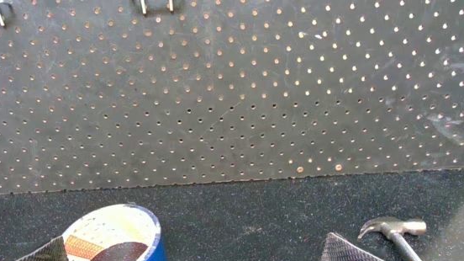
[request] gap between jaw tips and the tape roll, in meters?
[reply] 0.211 m
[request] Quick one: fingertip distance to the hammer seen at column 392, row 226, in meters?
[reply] 0.257 m
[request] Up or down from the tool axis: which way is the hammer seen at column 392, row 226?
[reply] down
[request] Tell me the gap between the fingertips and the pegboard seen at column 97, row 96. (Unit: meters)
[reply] 0.275 m
